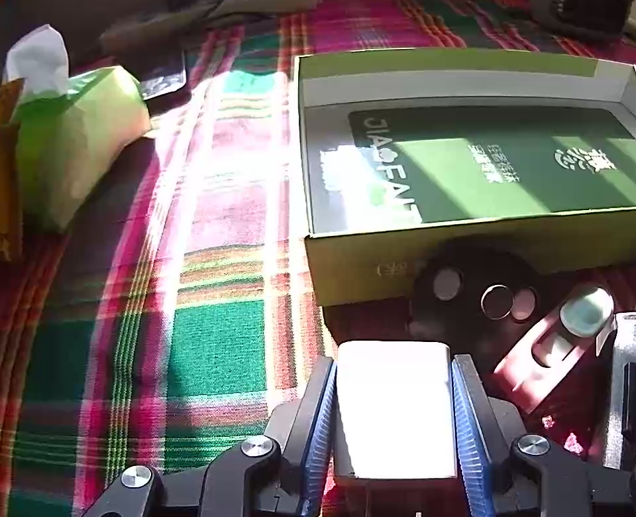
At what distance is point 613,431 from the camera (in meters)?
0.086

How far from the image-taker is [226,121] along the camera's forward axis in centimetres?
23.5

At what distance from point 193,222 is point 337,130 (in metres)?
0.092

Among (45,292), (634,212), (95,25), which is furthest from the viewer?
(95,25)

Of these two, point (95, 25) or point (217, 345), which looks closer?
point (217, 345)

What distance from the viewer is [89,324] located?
0.499 feet

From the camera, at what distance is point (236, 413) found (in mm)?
124

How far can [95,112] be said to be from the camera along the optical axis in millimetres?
191

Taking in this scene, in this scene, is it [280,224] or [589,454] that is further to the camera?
[280,224]

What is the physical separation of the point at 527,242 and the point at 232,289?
0.109 metres

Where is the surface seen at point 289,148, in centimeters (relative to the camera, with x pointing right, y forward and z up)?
(-1.6, 21.0, 5.7)

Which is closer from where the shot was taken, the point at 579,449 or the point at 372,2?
the point at 579,449

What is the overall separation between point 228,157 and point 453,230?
5.39 inches

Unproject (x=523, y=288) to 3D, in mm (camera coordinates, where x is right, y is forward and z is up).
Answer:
(64, 116, -10)

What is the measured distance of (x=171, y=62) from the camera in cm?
29.8

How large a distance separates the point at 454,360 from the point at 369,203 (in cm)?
8.7

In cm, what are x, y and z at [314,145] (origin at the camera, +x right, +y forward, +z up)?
(-0.3, 20.7, 5.9)

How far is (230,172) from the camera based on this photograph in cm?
20.3

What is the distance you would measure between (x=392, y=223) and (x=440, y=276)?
5.1 centimetres

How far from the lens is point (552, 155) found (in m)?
0.190

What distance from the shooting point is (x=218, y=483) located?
0.227 feet

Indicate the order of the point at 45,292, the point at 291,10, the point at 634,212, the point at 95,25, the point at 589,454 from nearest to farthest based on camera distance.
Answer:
the point at 589,454
the point at 634,212
the point at 45,292
the point at 291,10
the point at 95,25

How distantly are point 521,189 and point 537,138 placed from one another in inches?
2.06
